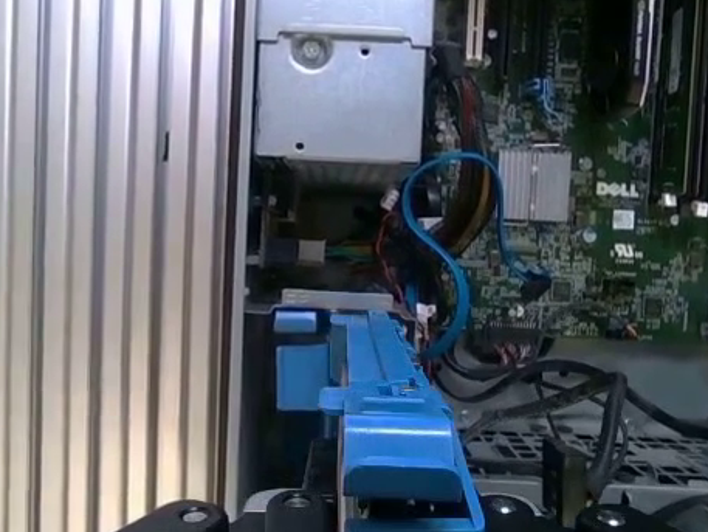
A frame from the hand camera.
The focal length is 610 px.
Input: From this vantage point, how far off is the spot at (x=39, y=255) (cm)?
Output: 39.6 cm
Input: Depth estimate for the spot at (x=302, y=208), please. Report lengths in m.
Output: 0.369 m
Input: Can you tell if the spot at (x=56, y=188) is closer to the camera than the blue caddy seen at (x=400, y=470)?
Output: no
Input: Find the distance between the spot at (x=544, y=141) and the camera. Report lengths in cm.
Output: 37.3 cm
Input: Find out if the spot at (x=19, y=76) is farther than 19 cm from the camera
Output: yes
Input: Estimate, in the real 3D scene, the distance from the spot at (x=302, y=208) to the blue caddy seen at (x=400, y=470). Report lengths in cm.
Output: 27.9 cm
